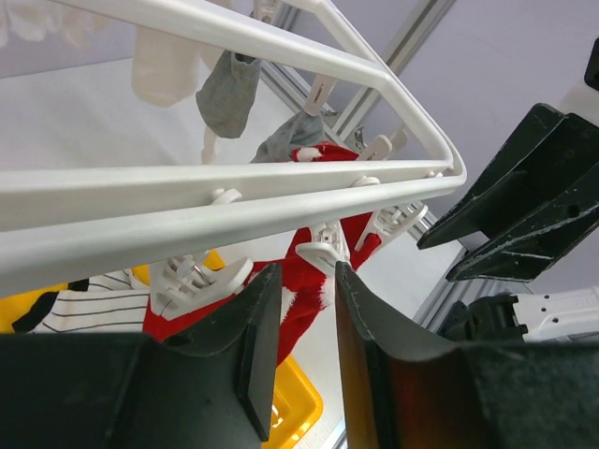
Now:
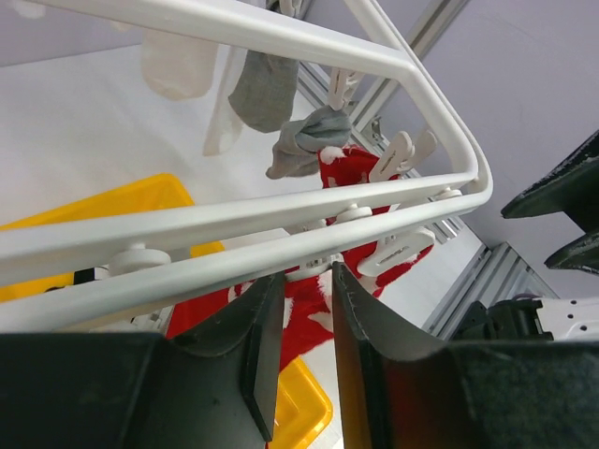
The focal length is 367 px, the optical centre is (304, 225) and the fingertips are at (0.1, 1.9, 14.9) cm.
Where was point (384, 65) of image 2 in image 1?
[360, 73]
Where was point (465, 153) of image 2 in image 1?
[440, 145]
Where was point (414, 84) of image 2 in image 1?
[389, 91]
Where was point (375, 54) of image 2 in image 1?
[351, 63]
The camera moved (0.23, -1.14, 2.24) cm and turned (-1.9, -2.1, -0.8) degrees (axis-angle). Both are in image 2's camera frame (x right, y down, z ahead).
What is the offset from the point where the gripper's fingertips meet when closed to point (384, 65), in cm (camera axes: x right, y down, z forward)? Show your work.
In image 1: (360, 73)
Lens distortion: small
Corrected for the turn = (360, 73) rotated by (1.9, 2.1, 0.8) degrees = (377, 58)
Shift in x = 377 - 384 = -7 px, too small to triangulate
Estimated depth ≈ 19.7 cm
Right of the camera = (x - centre x) × depth / focal length = (384 - 304) × 19.7 / 367 = 4.3 cm
Down from the camera = (y - centre y) × depth / focal length = (65 - 225) × 19.7 / 367 = -8.6 cm
Offset = (right, down, depth) - fingertips = (4.3, -8.6, 19.7) - (0.1, 1.9, 14.9) = (4.2, -10.5, 4.8) cm
Between the fingers? no
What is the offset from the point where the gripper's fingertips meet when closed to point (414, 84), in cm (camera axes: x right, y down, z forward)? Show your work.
In image 1: (389, 91)
Lens distortion: small
Corrected for the turn = (389, 91) rotated by (1.9, 2.1, 0.8) degrees = (406, 77)
Shift in x = 406 - 414 = -8 px, too small to triangulate
Estimated depth ≈ 21.3 cm
Right of the camera = (x - centre x) × depth / focal length = (414 - 304) × 21.3 / 367 = 6.4 cm
Down from the camera = (y - centre y) × depth / focal length = (84 - 225) × 21.3 / 367 = -8.2 cm
Offset = (right, down, depth) - fingertips = (6.4, -8.2, 21.3) - (0.1, 1.9, 14.9) = (6.3, -10.1, 6.4) cm
Between the fingers? no
